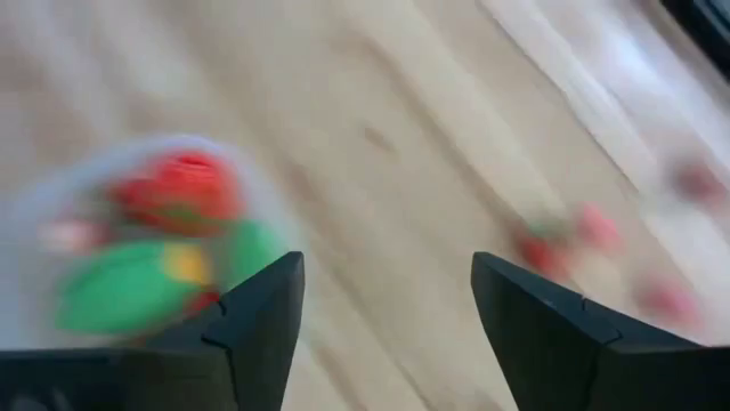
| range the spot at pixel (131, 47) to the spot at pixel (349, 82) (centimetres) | 16.4 |
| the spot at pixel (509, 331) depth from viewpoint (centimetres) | 8.6 |
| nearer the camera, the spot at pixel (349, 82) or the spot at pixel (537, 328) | spot at pixel (537, 328) |
